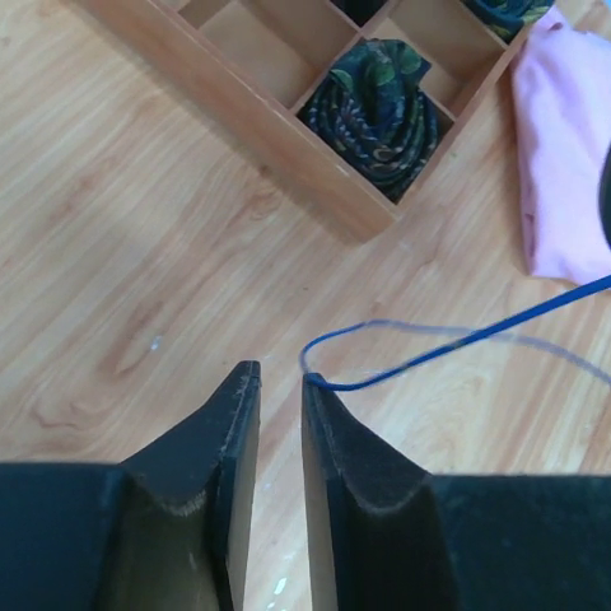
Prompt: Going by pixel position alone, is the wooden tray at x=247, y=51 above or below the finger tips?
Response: Above

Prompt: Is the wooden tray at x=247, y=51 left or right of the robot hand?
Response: Left

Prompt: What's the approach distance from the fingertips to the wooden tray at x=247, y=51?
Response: 28.7 cm

